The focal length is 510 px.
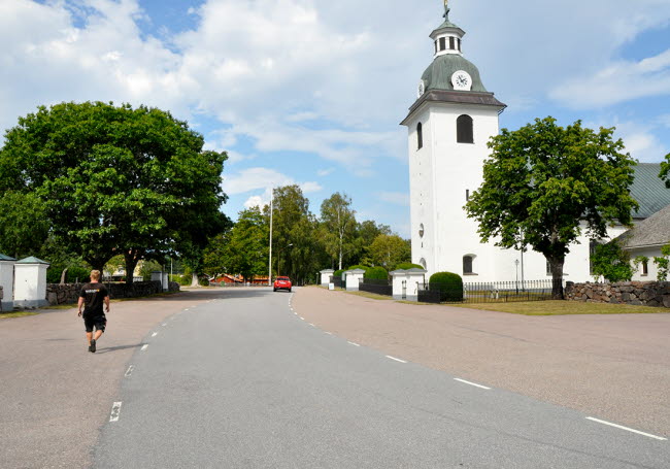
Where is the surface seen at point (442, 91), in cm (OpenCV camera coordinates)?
(913, -1214, 4359)

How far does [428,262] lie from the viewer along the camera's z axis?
44.1 metres

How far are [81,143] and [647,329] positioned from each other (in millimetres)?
29474

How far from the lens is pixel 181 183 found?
3234 cm

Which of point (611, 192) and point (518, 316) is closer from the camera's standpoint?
point (518, 316)

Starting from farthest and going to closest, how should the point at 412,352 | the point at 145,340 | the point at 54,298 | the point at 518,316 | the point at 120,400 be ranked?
the point at 54,298 > the point at 518,316 > the point at 145,340 > the point at 412,352 > the point at 120,400

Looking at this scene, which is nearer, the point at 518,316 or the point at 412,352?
the point at 412,352

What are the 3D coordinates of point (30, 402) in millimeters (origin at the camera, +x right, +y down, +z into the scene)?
(-3766, 2077, 6359)

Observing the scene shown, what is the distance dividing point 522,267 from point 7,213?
124 feet

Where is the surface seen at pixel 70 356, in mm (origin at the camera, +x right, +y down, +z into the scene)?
(-5245, 2413, 10203)

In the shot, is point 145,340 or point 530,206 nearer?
point 145,340

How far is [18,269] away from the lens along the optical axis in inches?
930

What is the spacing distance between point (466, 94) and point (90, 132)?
2986cm

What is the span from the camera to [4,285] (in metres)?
21.4

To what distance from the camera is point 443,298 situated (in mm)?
28969

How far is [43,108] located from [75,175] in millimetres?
5781

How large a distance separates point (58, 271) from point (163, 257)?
12626 mm

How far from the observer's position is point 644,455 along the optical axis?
438cm

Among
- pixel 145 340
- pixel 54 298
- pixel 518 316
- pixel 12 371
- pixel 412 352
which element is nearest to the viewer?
pixel 12 371

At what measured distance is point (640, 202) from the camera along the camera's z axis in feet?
161

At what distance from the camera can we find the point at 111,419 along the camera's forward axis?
5.56 metres

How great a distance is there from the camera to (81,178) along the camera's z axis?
2914 centimetres

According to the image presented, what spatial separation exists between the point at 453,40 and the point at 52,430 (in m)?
47.7
